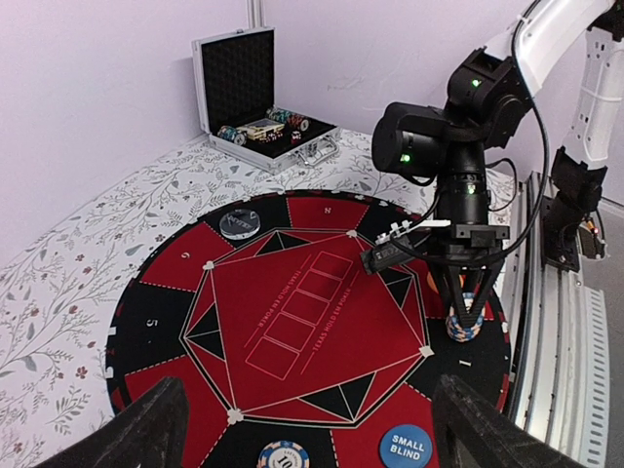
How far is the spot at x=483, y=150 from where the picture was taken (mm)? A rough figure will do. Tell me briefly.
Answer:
Maybe 309 mm.
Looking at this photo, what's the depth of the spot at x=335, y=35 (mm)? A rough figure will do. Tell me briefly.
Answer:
Maybe 696 mm.
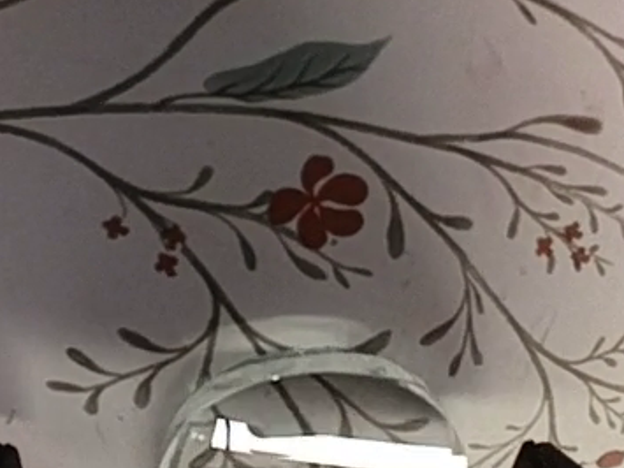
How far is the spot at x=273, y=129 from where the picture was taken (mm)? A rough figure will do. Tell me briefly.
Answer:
Maybe 96 mm.
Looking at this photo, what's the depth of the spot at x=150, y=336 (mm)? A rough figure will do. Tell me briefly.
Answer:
Maybe 103 mm.
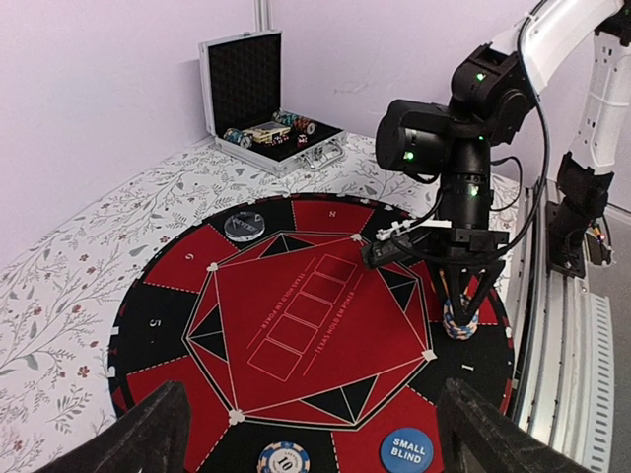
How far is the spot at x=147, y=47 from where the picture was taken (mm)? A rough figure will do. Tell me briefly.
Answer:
Maybe 540 mm.
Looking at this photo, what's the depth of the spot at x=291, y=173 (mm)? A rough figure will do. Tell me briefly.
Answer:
Maybe 622 mm.
